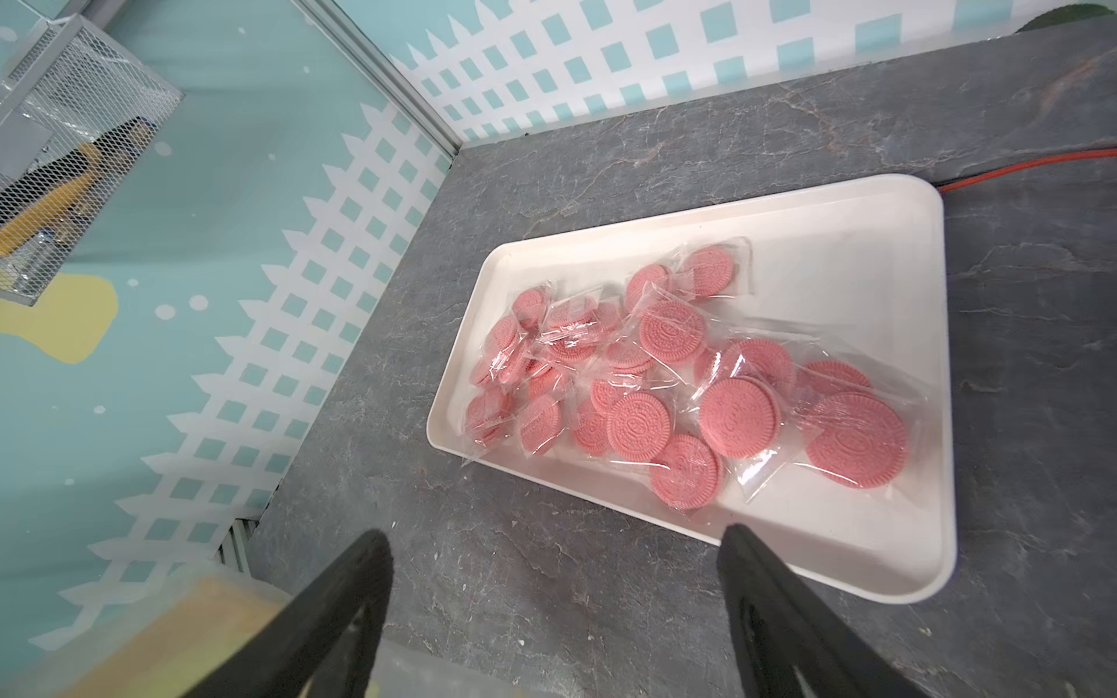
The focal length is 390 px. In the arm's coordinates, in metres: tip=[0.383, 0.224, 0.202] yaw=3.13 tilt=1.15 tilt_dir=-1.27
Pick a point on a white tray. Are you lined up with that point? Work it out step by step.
White tray: at (847, 243)
Where the gripper would land if lowered vertically: (738, 595)
Offset right in the picture ≈ 0.119 m
Offset up in the picture ≈ 0.187 m
Picture right, in the arm's axes = (cos(yaw), sin(yaw)) = (cos(3.13), sin(3.13)) = (-1.000, 0.012)
Picture up, in the arm's axes = (-sin(yaw), cos(yaw)) = (-0.012, -1.000)
Move = offset right × picture right + offset up × picture up = 0.119 × (-1.000, 0.012) + 0.187 × (-0.012, -1.000) = (-0.121, -0.186) m
Target = tip + move = (0.383, 0.224) + (-0.121, -0.186) = (0.262, 0.038) m
Length of the move = √((-0.121)² + (-0.186)²) = 0.222 m
Lined up (within 0.02 m)? 0.222 ≥ 0.02, so no
